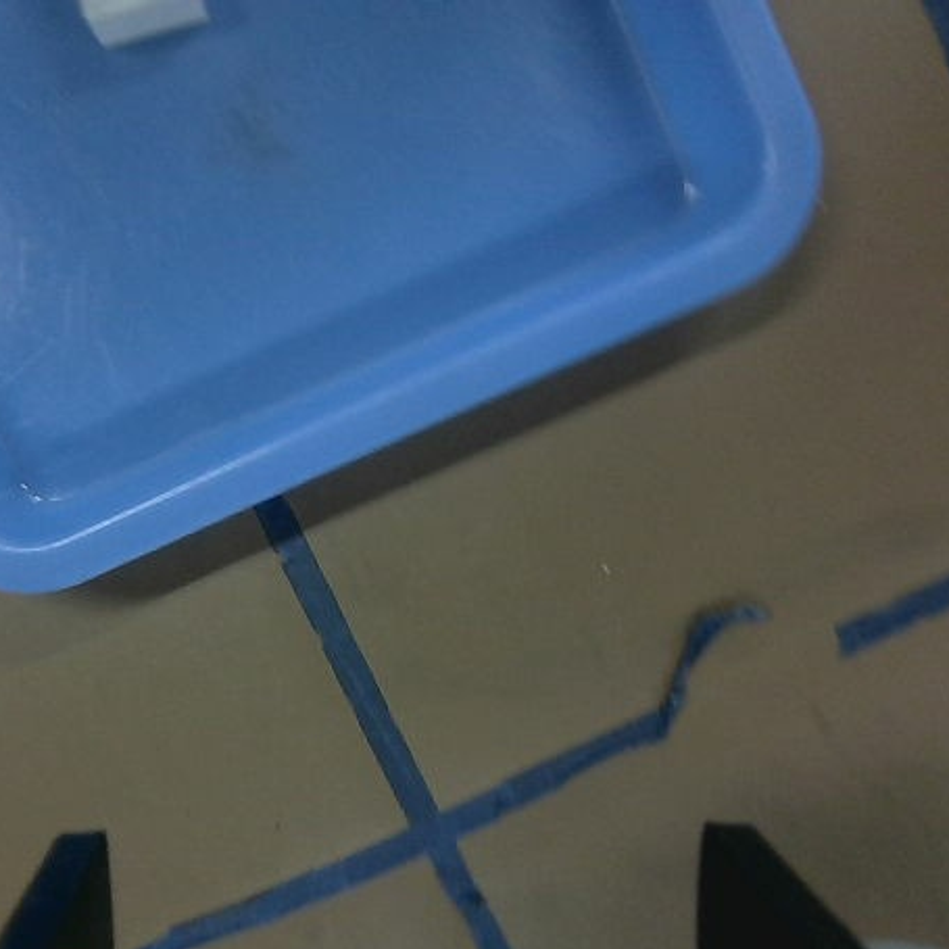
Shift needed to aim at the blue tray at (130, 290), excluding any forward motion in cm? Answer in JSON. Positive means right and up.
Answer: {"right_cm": -7.2, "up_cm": 10.9}
